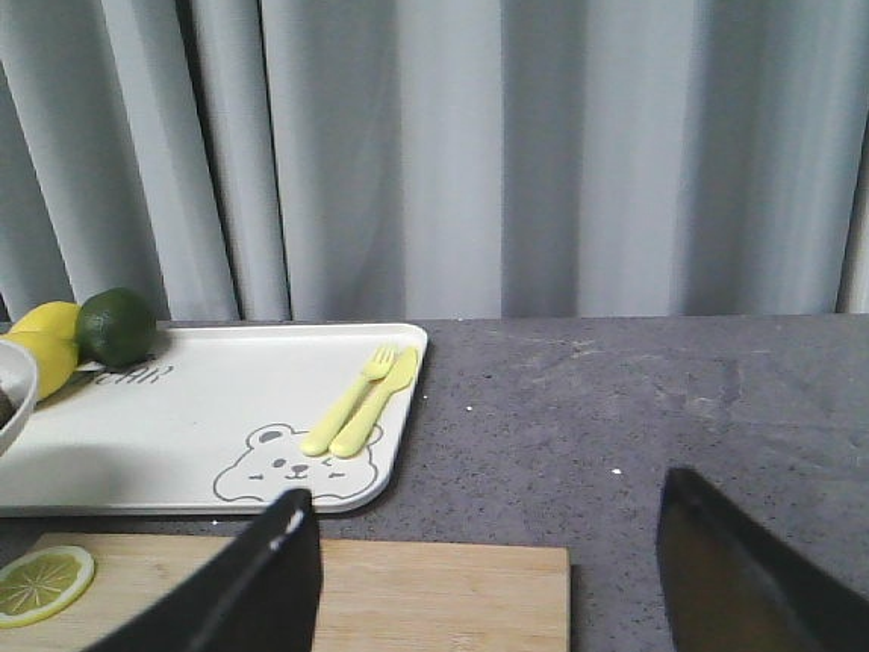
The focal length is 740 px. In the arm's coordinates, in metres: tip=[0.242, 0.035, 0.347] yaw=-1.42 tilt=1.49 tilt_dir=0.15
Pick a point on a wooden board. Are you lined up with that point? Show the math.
Wooden board: pixel (429, 627)
Going straight down, the gripper lands: below the picture
Offset right in the picture ≈ -0.051 m
Offset up in the picture ≈ 0.189 m
Picture right, in the arm's axes = (cos(yaw), sin(yaw)) = (cos(-1.42), sin(-1.42)) = (0.150, -0.989)
Picture up, in the arm's axes = (-sin(yaw), cos(yaw)) = (0.989, 0.150)
Move = offset right · picture right + offset up · picture up = -0.051 · (0.150, -0.989) + 0.189 · (0.989, 0.150) = (0.179, 0.079) m
Goal = tip + move = (0.242, 0.035) + (0.179, 0.079) = (0.421, 0.114) m
Length of the move = √(0.179² + 0.079²) = 0.196 m
Lined up (within 0.02 m)? 0.196 ≥ 0.02, so no
